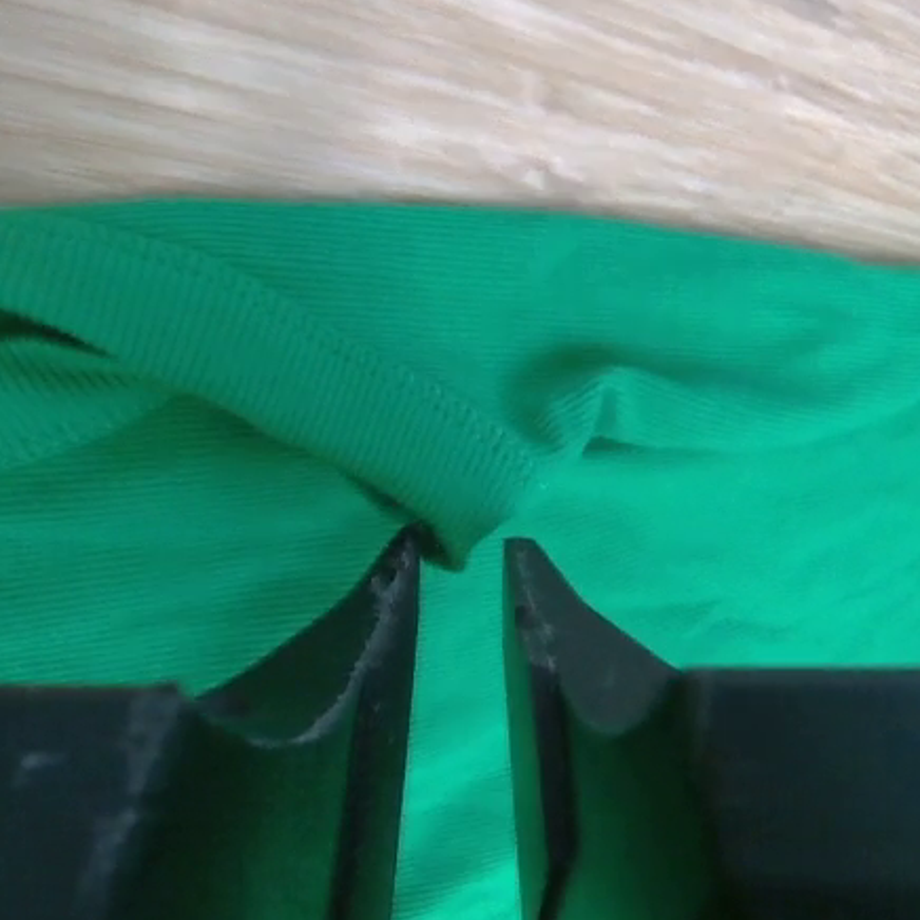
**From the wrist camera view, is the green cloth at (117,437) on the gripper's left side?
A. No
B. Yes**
B. Yes

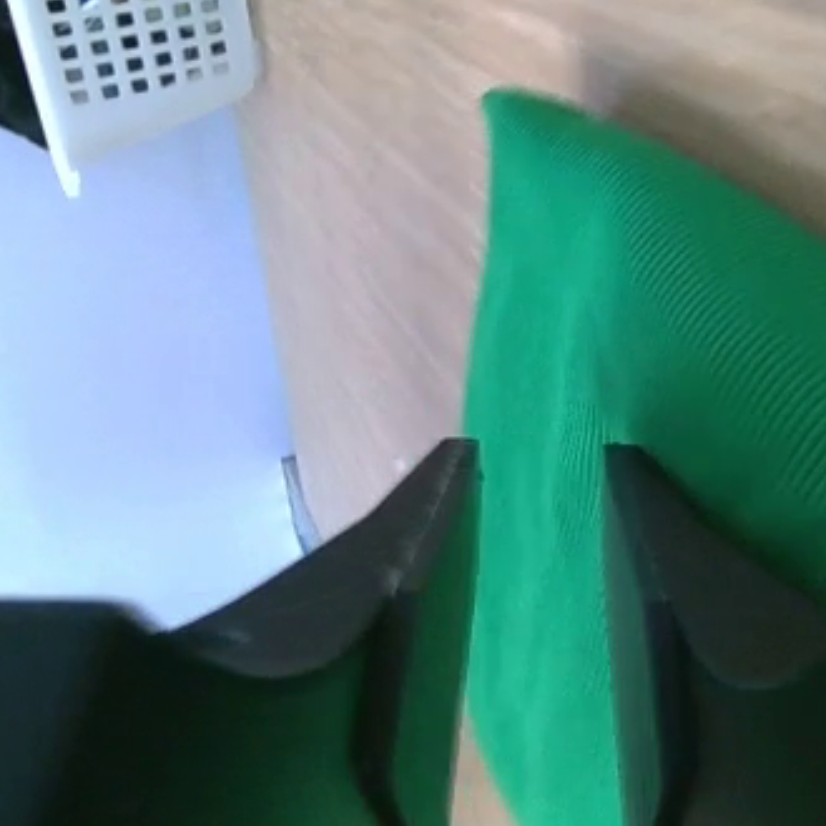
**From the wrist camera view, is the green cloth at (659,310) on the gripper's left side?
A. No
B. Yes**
A. No

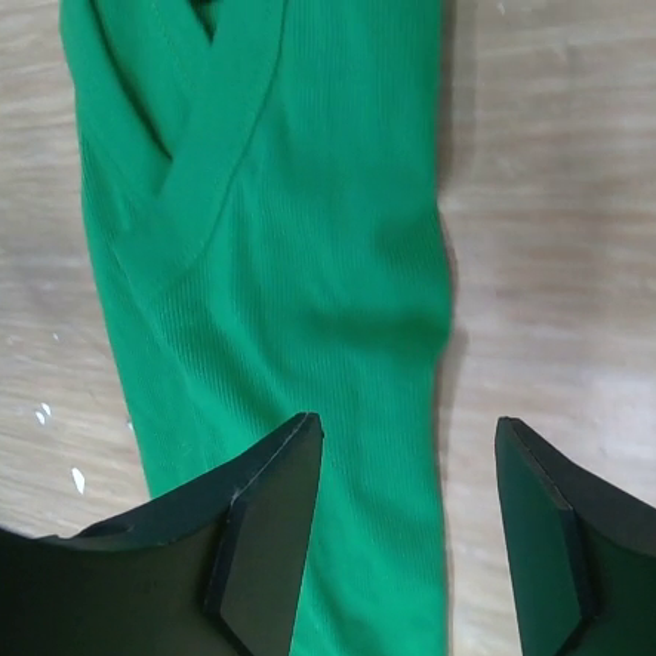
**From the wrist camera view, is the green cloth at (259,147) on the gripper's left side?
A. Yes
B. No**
A. Yes

